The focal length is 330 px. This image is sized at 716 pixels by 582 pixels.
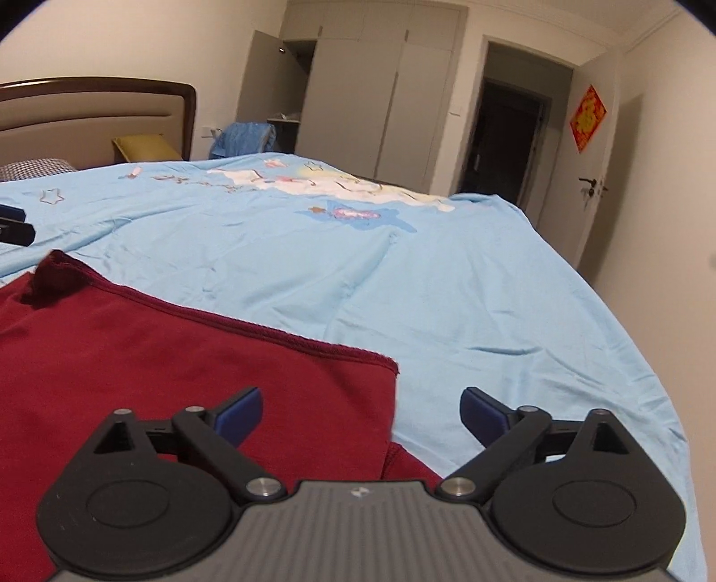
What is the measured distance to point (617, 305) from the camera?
1659 mm

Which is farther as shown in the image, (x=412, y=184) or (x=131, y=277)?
(x=412, y=184)

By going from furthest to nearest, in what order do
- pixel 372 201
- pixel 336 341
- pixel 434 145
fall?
1. pixel 434 145
2. pixel 372 201
3. pixel 336 341

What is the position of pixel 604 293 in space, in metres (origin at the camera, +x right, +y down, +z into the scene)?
(1.663, -0.121, 1.851)

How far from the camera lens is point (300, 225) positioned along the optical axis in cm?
62.7

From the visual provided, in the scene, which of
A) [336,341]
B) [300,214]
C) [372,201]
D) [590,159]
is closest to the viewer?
[336,341]

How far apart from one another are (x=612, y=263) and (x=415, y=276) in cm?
214.8

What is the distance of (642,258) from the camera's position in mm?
1441

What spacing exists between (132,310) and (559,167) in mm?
2867

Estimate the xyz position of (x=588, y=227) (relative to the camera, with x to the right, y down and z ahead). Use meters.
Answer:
(1.415, -0.527, 1.693)

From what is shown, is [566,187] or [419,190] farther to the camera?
[419,190]

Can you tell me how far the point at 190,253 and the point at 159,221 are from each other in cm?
18.4

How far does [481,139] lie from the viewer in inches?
143.92

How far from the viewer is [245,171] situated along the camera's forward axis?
1.26 meters

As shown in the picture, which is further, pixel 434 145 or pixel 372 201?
pixel 434 145

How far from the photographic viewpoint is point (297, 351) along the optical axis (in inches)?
9.49

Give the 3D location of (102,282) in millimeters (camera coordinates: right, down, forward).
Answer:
(-265, -29, 259)

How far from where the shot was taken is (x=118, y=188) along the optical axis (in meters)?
0.73

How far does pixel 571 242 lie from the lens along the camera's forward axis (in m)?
1.86

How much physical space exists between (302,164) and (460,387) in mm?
1594

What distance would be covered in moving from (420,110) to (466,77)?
52.8cm

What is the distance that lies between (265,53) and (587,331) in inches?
139.15

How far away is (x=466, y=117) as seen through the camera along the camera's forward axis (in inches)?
93.27
